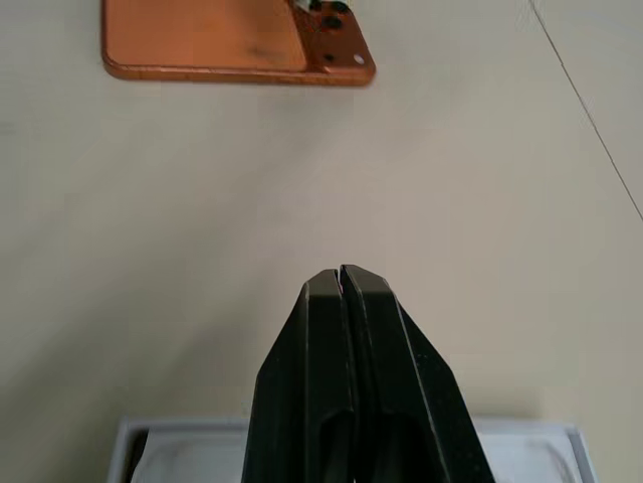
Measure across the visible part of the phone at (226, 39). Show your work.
Real size ≈ 16.2 cm
Opposite edges: (103, 37), (365, 43)
Apparent size = √((365 − 103)² + (43 − 37)²) = 262 px
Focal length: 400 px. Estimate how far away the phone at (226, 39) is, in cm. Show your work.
Depth = focal length × real size ÷ apparent size = 400 × 16.2 ÷ 262 = 24.7 cm
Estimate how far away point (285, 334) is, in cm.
7.3
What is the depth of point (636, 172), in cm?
29.6
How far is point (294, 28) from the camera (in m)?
0.262
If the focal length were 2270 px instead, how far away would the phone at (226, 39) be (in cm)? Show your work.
Depth = focal length × real size ÷ apparent size = 2270 × 16.2 ÷ 262 = 140.4 cm
